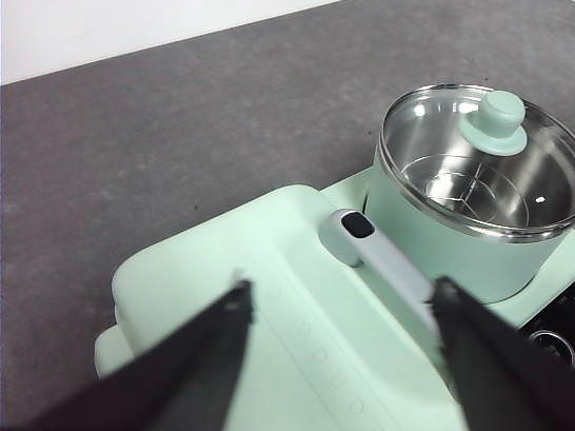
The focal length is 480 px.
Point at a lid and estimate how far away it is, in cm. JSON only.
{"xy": [480, 183], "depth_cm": 40.9}
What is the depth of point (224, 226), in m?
0.347
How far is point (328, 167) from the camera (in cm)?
53.1
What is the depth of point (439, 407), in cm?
27.3
